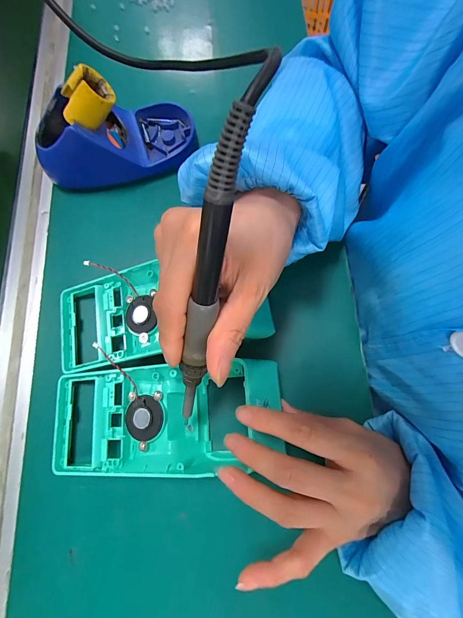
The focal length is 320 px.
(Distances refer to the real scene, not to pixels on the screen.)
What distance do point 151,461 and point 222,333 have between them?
0.139 meters

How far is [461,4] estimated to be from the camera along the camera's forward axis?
0.564 ft

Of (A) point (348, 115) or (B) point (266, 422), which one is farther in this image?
(A) point (348, 115)

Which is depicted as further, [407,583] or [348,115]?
[348,115]

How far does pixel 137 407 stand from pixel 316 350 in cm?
16.8

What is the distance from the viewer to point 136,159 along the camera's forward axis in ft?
1.049

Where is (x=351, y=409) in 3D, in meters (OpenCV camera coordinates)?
(0.108, 0.090, 0.284)

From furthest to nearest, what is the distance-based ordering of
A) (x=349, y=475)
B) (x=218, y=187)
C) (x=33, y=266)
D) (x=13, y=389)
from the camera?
(x=33, y=266) → (x=13, y=389) → (x=349, y=475) → (x=218, y=187)

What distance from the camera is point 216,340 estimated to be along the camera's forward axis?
6.72 inches

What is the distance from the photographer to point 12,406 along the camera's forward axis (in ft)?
0.928

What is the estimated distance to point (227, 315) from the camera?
0.174 m

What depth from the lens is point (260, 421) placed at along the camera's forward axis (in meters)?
0.208

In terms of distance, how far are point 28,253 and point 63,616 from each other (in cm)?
31.1

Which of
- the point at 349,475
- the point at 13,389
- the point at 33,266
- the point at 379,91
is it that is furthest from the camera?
the point at 33,266

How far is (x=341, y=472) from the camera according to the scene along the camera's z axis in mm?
191

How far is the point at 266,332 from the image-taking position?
10.67 inches

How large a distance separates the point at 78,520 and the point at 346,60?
0.411 metres

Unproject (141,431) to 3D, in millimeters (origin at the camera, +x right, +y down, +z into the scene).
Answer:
(-73, 99, 255)

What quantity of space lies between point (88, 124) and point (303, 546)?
0.364 metres

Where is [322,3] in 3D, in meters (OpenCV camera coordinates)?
(0.315, -1.060, 1.098)

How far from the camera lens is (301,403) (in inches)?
11.16

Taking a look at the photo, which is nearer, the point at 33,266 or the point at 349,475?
the point at 349,475

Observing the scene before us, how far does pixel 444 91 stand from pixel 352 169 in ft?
0.275
